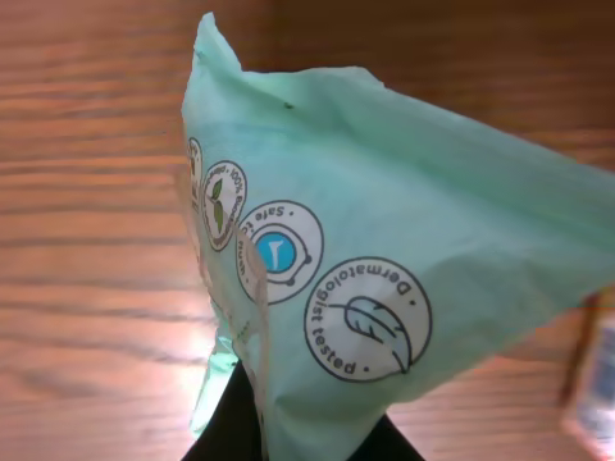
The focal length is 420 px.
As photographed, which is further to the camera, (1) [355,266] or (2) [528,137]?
(2) [528,137]

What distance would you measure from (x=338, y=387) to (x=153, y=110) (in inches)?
4.55

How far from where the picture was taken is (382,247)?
0.242 feet

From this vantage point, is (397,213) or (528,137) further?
(528,137)

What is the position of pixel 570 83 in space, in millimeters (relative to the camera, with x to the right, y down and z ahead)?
(89, -50, 144)

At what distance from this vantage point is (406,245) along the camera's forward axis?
0.074 metres

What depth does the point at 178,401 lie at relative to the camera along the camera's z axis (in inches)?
6.33

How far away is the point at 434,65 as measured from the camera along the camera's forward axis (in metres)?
0.141

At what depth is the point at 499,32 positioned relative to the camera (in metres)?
0.140

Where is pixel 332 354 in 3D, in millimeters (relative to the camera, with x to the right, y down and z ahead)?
(4, 20, 68)

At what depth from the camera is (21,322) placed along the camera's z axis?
153 mm

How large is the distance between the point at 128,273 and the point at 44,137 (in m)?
0.056

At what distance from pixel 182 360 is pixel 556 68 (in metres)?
0.169

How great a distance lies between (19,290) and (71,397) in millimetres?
47

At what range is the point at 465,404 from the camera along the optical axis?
165mm

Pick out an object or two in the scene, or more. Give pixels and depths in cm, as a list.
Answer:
- mint-green pouch (392,256): 7.3 cm

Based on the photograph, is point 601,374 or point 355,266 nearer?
point 355,266

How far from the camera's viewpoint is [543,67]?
143 mm
